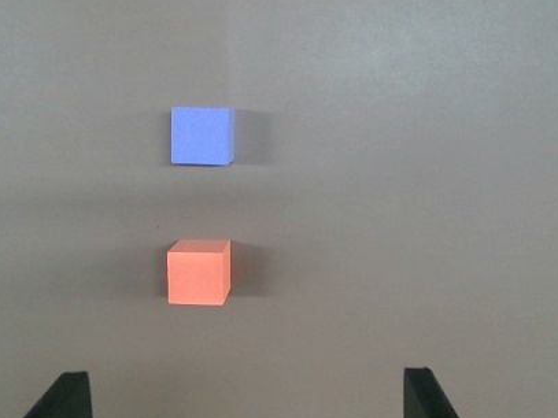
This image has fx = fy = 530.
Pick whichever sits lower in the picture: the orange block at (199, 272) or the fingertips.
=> the fingertips
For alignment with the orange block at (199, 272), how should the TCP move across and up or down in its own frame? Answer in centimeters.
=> left 7.7 cm, then down 8.3 cm
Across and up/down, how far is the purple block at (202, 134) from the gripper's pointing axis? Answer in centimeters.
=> left 7.1 cm, then up 6.7 cm
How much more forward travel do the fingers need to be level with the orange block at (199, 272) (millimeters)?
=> approx. 414 mm
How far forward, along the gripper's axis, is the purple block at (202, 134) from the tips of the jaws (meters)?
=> approx. 0.408 m
